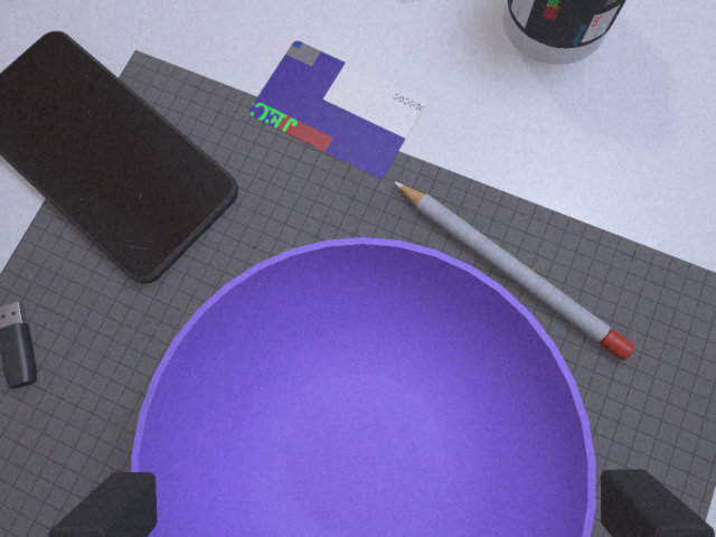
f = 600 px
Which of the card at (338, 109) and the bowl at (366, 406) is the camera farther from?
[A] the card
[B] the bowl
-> [A]
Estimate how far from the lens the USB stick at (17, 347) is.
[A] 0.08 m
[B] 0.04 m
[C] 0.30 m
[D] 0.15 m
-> [C]
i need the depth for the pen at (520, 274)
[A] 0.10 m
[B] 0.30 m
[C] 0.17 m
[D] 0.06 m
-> [B]
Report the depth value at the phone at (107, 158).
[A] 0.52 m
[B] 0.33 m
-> [B]
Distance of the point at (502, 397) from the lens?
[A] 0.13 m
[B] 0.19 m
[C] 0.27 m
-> [C]
